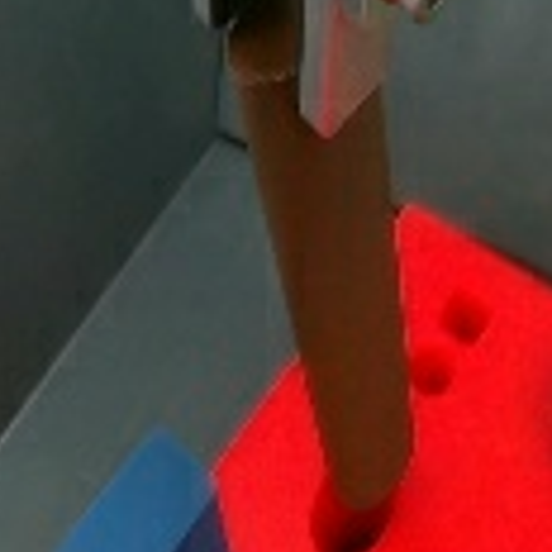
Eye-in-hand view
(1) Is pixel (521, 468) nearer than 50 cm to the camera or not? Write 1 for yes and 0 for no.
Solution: 1
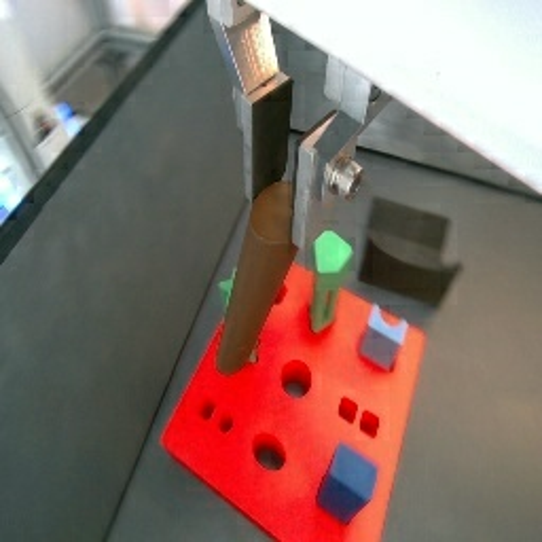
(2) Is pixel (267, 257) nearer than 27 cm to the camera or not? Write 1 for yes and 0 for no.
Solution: 1
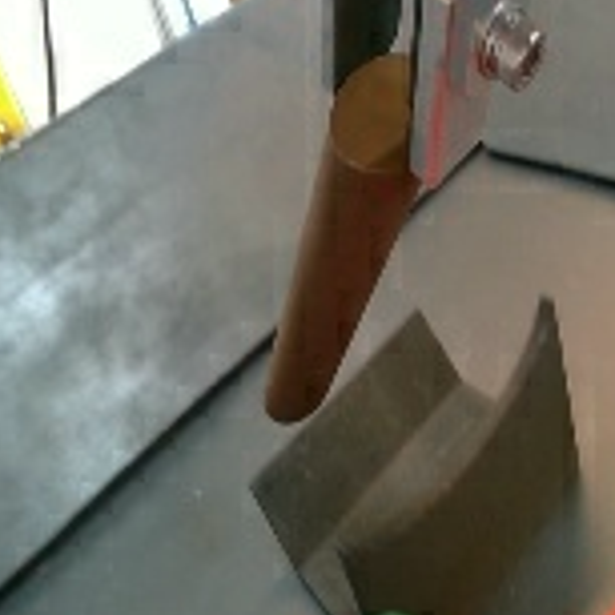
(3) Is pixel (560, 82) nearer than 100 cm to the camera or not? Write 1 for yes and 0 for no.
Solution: 1
